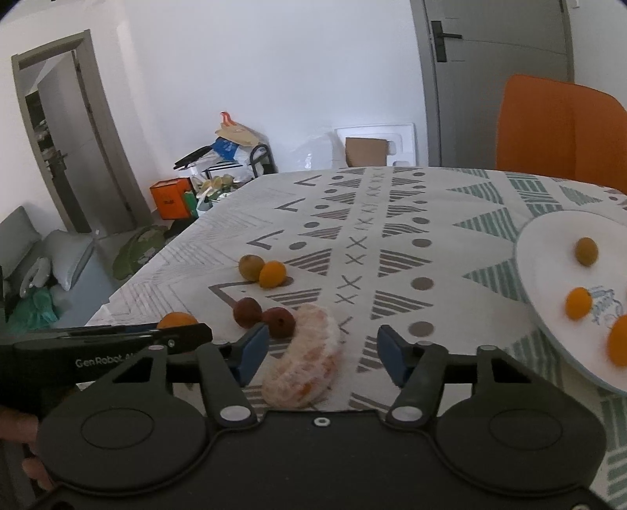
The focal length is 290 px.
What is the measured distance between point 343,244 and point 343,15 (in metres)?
1.572

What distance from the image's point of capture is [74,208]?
7.228 feet

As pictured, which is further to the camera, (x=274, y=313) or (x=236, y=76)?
(x=236, y=76)

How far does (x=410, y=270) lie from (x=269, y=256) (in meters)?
0.146

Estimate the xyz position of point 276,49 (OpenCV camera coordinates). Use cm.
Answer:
(-27.2, -125.4, 140.5)

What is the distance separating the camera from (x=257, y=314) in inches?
9.13

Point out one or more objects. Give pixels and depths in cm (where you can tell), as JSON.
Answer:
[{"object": "orange chair", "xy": [560, 130]}, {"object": "white plate", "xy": [549, 235], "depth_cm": 21.2}, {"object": "brownish-green fruit", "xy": [250, 267], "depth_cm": 27.7}]

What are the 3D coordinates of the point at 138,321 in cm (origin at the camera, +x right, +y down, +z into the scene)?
(-20.0, 6.6, 26.8)

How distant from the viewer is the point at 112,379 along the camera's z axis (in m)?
0.061

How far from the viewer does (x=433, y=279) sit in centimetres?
23.9

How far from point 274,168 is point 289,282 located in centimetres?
178.6

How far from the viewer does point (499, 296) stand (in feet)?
0.677

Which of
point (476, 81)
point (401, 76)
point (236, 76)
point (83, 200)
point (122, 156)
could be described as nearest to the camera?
point (476, 81)

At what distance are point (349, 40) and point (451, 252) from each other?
5.077 ft

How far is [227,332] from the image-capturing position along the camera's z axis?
23.6 centimetres

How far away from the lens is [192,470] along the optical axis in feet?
0.125

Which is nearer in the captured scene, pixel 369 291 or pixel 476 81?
pixel 369 291

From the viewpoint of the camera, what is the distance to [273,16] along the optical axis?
1264 mm
